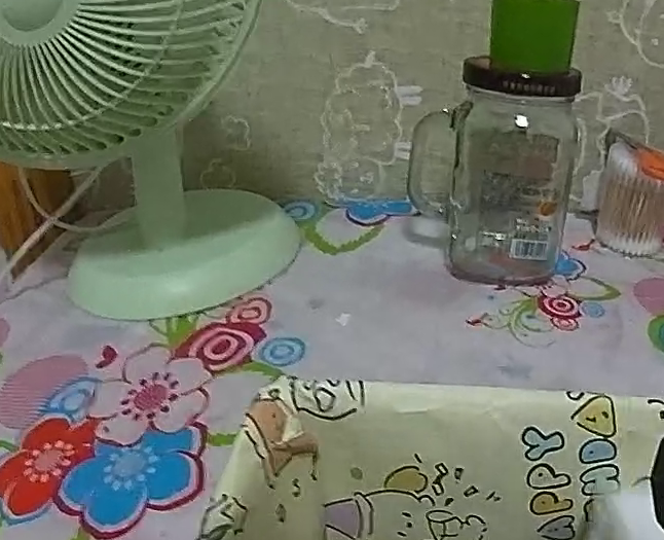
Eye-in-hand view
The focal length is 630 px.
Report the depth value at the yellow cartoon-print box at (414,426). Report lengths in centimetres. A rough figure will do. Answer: 16
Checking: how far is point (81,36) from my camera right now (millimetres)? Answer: 270
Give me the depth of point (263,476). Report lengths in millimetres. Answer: 144
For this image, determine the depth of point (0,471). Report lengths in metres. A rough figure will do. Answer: 0.28
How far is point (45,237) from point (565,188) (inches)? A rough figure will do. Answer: 17
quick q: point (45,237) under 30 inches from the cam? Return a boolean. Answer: true
